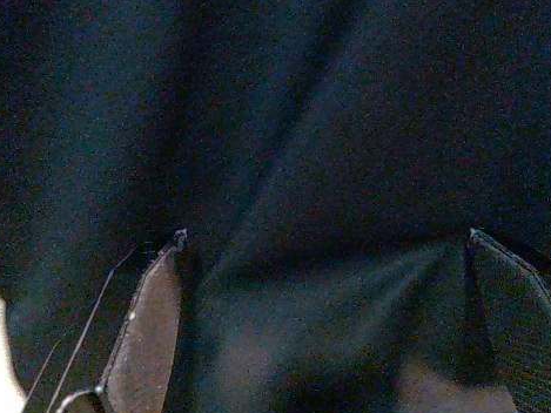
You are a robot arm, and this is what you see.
Q1. In this picture, how far from the camera is the surface at (x=101, y=124) (centimetres)? Reply in plain English.
A1. The surface at (x=101, y=124) appears at a camera distance of 8.8 centimeters.

Q2. For this image, determine the depth of the surface at (x=371, y=153). Measure in centimetres. Reply in plain English.
A2. The camera's distance to the surface at (x=371, y=153) comes out to 9.8 centimeters.

Q3. Give me the range from the camera to the surface at (x=246, y=384). Measure in centimetres. Reply in plain English.
A3. The camera sees the surface at (x=246, y=384) at a depth of 11.6 centimeters.

Q4. depth from camera for the surface at (x=249, y=202)
Measure in centimetres. Reply in plain English.
A4. The surface at (x=249, y=202) sits 10.0 centimeters from the camera.

Q5. For this image, determine the depth of the surface at (x=300, y=203). Measure in centimetres. Reply in plain English.
A5. Along the camera's viewing axis, the surface at (x=300, y=203) is 10.2 centimeters out.

Q6. how far away is the surface at (x=266, y=300) from the camera in this shot
Measure in centimetres. Reply in plain English.
A6. The distance between the lens and the surface at (x=266, y=300) is 10.9 centimeters.

Q7. what is distance of the surface at (x=291, y=311) to the camera
Measure in centimetres. Reply in plain English.
A7. The z-distance from the camera to the surface at (x=291, y=311) is 10.9 centimeters.

